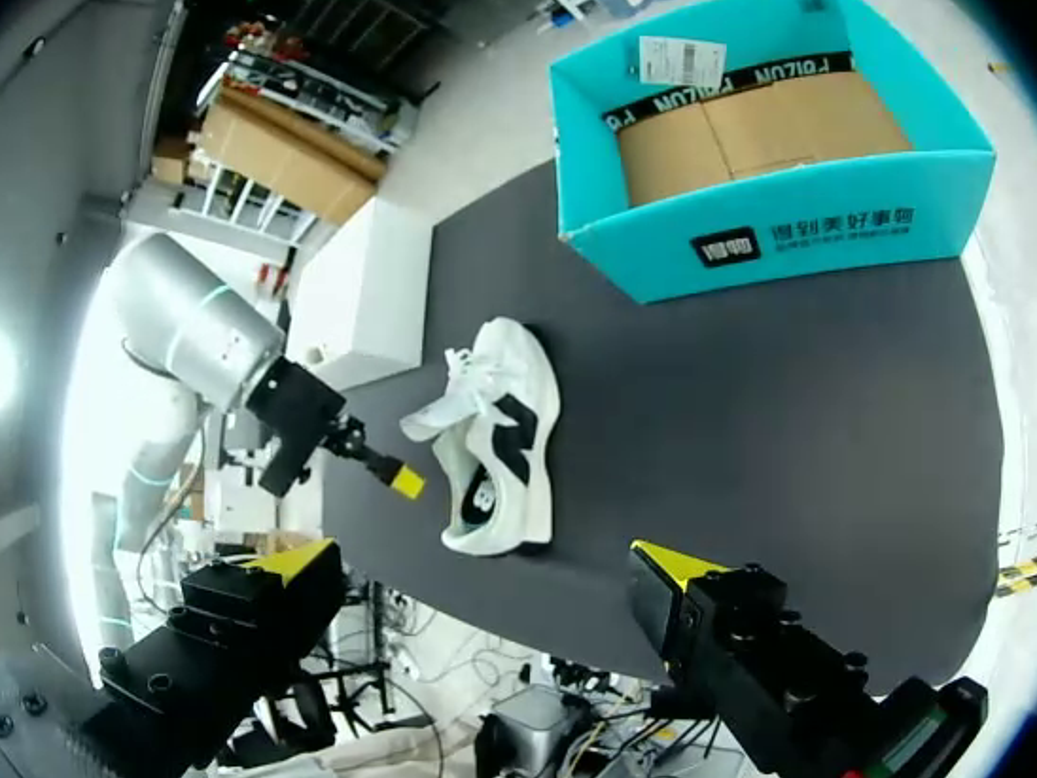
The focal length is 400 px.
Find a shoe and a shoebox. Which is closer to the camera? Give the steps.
Shoe: pixel (494, 415), depth ~ 44.0 cm
Shoebox: pixel (759, 135), depth ~ 30.5 cm
Comparison: 30.5 < 44.0
Answer: shoebox
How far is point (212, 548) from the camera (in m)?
3.62
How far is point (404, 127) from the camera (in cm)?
276.0
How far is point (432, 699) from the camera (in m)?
1.59
